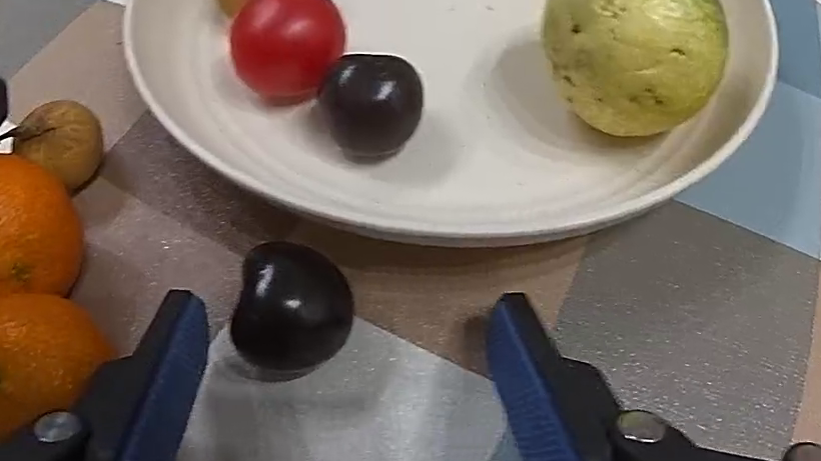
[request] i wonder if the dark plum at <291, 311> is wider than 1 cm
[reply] Yes.
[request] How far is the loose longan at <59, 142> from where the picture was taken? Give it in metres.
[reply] 0.160 m.
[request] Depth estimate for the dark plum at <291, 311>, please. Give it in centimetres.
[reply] 12.1 cm.
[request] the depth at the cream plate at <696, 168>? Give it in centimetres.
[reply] 12.2 cm.
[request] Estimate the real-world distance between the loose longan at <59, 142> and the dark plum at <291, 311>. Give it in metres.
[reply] 0.088 m.
